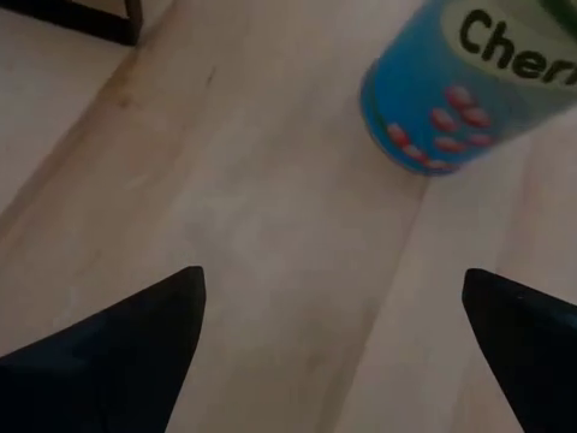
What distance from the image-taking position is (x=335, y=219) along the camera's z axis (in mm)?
163

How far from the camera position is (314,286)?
155 mm

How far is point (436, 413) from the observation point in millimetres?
155

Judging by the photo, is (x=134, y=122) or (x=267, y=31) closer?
(x=134, y=122)

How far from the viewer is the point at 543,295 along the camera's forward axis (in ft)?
0.275

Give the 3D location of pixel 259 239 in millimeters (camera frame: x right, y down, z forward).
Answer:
(-11, 9, 153)

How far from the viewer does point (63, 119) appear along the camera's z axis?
0.475 feet

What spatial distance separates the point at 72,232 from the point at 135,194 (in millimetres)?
24

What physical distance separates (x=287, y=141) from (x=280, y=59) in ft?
0.129

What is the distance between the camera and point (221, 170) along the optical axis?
0.156m

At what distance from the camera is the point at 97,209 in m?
0.141

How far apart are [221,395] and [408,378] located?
7.5 centimetres

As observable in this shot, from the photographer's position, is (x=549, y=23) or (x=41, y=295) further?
(x=41, y=295)

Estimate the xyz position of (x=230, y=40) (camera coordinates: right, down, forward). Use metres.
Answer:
(-0.025, -0.076, 0.170)

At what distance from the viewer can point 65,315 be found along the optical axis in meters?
0.131

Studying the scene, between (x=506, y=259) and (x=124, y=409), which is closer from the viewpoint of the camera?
(x=124, y=409)

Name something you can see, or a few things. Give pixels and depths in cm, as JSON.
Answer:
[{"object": "cherry can", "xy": [483, 78], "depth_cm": 11.6}]

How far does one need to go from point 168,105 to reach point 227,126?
2.4cm
